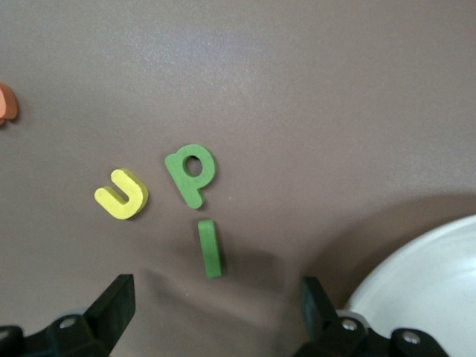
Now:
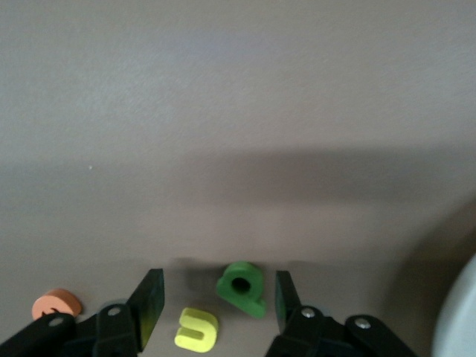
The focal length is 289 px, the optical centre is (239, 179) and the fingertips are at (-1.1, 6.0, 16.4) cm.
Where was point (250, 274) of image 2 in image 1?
[208, 158]
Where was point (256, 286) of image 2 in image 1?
[206, 173]
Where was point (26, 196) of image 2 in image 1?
out of view
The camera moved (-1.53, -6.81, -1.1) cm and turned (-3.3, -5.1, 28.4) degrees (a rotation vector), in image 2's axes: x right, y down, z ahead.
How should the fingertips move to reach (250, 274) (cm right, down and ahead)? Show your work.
Same point in image 1: (208, 158)
Lens distortion: small
Without the rotation = (208, 158) rotated by (3.3, 5.1, -28.4) degrees = (222, 153)
Parallax in y = 153 - 274 = -121 px
Pixels from centre = 153 - 179 = -26 px
Depth = (focal length × move down - pixels from centre × move ahead) / parallax = (289 × (-6.81) - (-26) × (-1.1)) / (-121) = (-1968.09 - 28.6) / (-121) = -1996.69 / (-121) = 16.5 cm
Right of the camera = (x - centre x) × depth / focal length = (250 - 239) × 16.5 / 289 = 0.6 cm
Down from the camera = (y - centre y) × depth / focal length = (274 - 179) × 16.5 / 289 = 5.4 cm
Offset = (right, down, depth) - fingertips = (0.6, 5.4, 16.5) - (-1.1, 6.0, 16.4) = (1.7, -0.6, 0.1) cm
Between the fingers? yes
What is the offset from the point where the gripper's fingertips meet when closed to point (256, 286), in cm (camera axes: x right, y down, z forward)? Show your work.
Same point in image 1: (206, 173)
Lens distortion: small
Without the rotation = (206, 173) rotated by (3.3, 5.1, -28.4) degrees = (228, 167)
Parallax in y = 167 - 286 = -119 px
Pixels from centre = 167 - 179 = -12 px
Depth = (focal length × move down - pixels from centre × move ahead) / parallax = (289 × (-6.81) - (-12) × (-1.1)) / (-119) = (-1968.09 - 13.2) / (-119) = -1981.29 / (-119) = 16.6 cm
Right of the camera = (x - centre x) × depth / focal length = (256 - 239) × 16.6 / 289 = 1.0 cm
Down from the camera = (y - centre y) × depth / focal length = (286 - 179) × 16.6 / 289 = 6.1 cm
Offset = (right, down, depth) - fingertips = (1.0, 6.1, 16.6) - (-1.1, 6.0, 16.4) = (2.1, 0.1, 0.2) cm
Between the fingers? maybe
